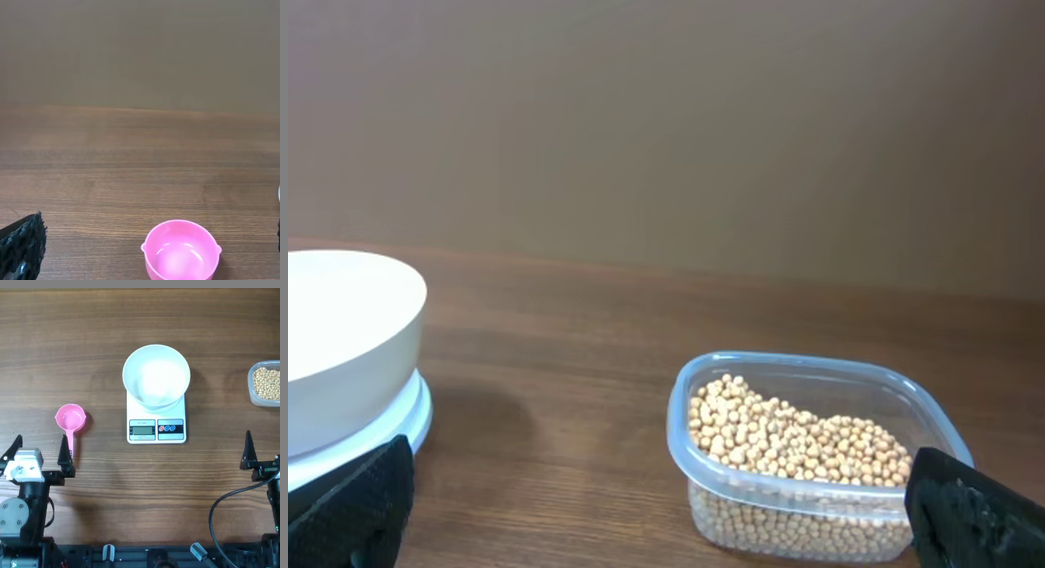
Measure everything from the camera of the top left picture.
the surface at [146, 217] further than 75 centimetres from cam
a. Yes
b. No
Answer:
b
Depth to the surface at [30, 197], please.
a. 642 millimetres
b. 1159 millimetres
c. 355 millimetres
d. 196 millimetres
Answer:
c
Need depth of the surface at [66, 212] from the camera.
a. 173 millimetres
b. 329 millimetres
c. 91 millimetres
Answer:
b
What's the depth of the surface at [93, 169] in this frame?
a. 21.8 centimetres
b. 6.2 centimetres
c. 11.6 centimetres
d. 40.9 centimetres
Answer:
d
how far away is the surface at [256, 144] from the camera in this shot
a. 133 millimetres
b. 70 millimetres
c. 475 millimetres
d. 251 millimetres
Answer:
c
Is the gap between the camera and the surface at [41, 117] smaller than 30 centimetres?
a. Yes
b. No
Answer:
b
